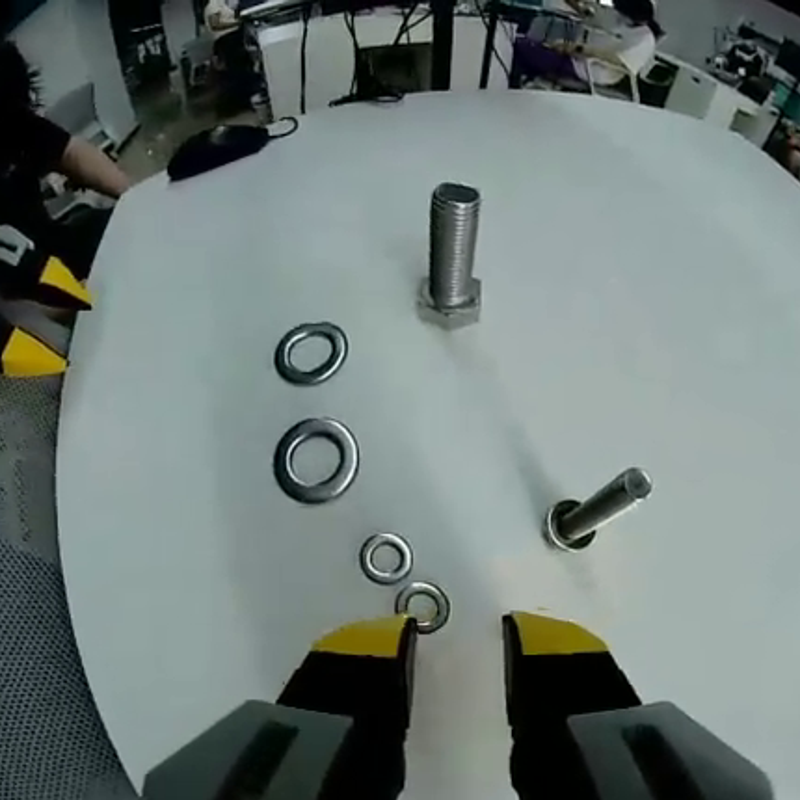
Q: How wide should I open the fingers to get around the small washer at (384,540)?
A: ~0.019m
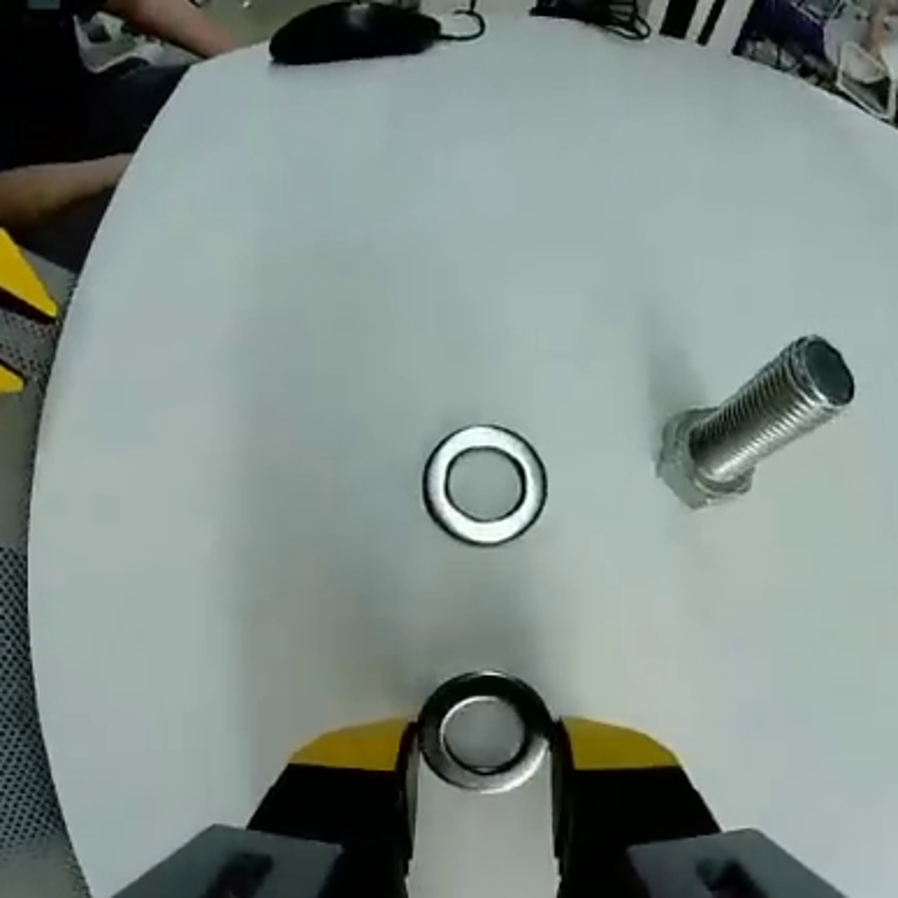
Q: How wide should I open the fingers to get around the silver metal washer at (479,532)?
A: ~0.035m
